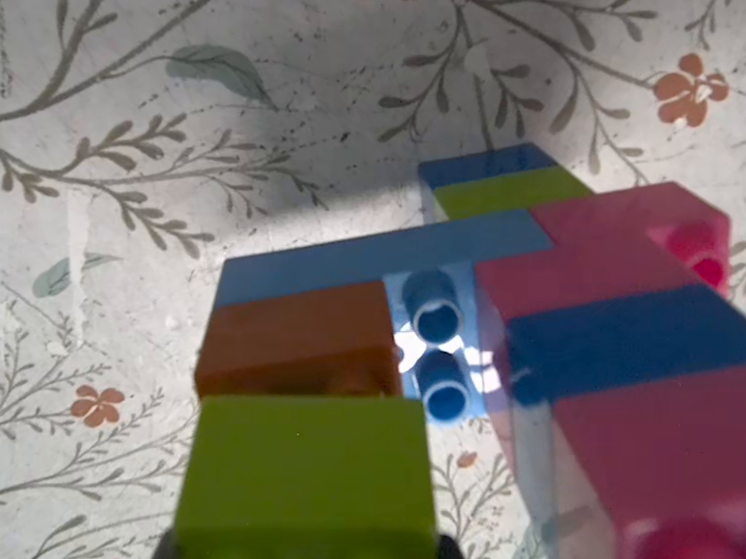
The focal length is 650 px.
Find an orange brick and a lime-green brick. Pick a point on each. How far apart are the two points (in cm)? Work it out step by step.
Orange brick: pixel (301, 343), depth ≈ 10.2 cm
Lime-green brick: pixel (308, 540), depth ≈ 7.5 cm
Offset in the image plane ≈ 1.6 cm
Depth offset = 10.2 - 7.5 = 2.7 cm
Straight-line distance = √(offset in the image plane² + depth offset²) = √(1.6² + 2.7²) = 3.1 cm
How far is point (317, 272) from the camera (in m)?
0.119
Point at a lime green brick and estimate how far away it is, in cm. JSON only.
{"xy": [520, 190], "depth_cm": 14.3}
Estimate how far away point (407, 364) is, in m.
0.120
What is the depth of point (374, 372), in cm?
9.9
